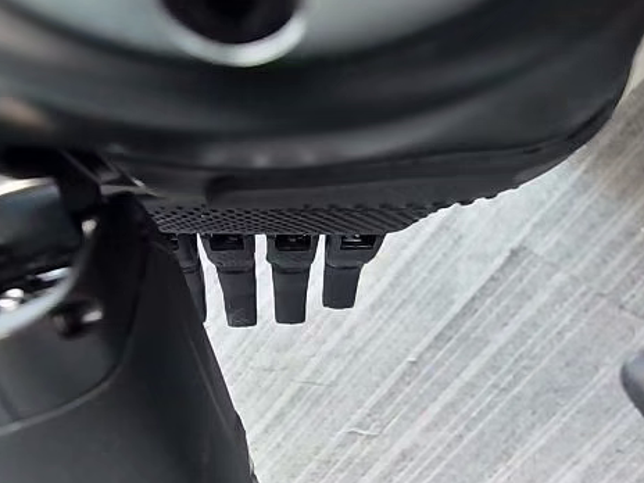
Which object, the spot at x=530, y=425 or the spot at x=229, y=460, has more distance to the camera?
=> The spot at x=530, y=425.
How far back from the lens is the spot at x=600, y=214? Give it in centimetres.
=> 52.6 cm.
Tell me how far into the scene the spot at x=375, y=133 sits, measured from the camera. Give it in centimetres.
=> 6.3 cm.
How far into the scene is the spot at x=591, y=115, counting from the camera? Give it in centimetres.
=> 7.7 cm.
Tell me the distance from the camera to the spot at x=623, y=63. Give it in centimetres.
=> 7.7 cm.
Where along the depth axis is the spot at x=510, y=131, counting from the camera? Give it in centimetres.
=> 7.1 cm.
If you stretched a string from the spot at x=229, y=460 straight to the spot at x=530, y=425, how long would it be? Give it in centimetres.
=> 55.7 cm.
